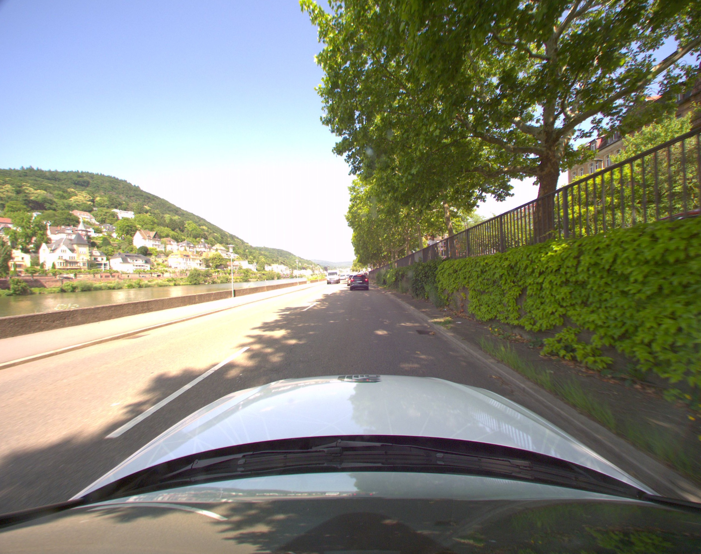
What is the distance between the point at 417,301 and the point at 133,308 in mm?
12746

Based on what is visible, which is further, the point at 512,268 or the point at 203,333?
the point at 203,333

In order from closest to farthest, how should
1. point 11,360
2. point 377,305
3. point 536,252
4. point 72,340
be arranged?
point 536,252
point 11,360
point 72,340
point 377,305

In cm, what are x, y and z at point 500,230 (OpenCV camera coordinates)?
(355, -108, 642)

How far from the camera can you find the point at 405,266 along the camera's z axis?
787 inches

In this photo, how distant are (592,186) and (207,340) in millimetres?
8159

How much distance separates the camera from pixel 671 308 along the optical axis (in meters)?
2.63

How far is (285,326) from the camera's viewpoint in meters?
7.79

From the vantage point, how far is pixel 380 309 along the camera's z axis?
11448 millimetres

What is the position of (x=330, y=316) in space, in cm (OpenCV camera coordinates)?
(-92, 149, 964)

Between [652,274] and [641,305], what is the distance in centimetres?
37

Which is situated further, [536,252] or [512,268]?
[512,268]

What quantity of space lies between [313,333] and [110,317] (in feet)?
30.5

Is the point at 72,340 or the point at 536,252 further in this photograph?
the point at 72,340

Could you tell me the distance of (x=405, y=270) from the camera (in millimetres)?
16835

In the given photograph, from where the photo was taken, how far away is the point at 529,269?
4.88 meters

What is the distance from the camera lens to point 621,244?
308 centimetres

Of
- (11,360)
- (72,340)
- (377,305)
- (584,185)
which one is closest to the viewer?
(584,185)

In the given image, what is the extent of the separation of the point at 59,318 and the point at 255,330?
23.1ft

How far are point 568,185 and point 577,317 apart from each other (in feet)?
7.10

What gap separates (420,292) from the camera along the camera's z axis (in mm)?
13391

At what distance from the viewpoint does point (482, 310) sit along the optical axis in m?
6.76

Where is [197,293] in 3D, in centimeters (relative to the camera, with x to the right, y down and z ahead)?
(-993, 114, 1644)
